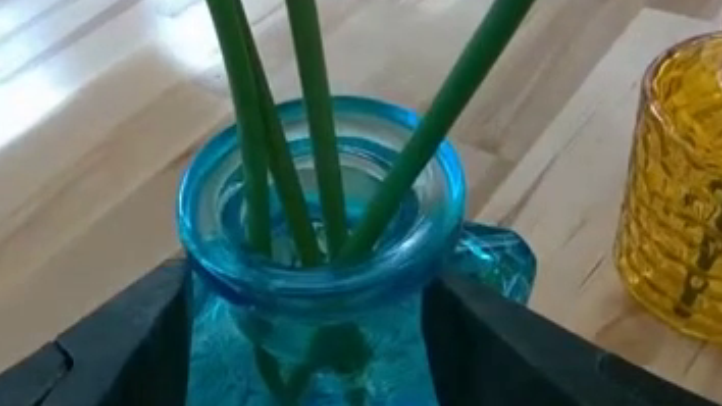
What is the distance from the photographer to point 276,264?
4.31 inches

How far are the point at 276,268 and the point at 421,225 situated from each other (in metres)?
0.025

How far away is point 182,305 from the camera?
0.295ft

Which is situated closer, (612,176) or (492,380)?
(492,380)

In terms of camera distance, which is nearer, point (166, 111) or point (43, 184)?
point (43, 184)

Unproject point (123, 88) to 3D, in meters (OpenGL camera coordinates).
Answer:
(-0.130, 0.063, -0.345)

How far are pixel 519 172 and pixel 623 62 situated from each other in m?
0.096

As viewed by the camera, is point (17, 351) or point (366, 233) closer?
point (366, 233)

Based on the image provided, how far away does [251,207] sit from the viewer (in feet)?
0.362

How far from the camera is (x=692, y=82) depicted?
202 mm

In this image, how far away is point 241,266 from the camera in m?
0.107

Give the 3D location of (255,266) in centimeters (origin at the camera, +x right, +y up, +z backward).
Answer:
(-1.7, -1.0, -10.8)

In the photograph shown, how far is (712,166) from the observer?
0.627 ft

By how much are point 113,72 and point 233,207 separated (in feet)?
0.905

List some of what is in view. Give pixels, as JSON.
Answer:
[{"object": "blue glass vase", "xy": [319, 319]}]

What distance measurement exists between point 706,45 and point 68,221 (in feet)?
0.804

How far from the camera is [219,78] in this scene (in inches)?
13.62

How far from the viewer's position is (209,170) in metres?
0.122
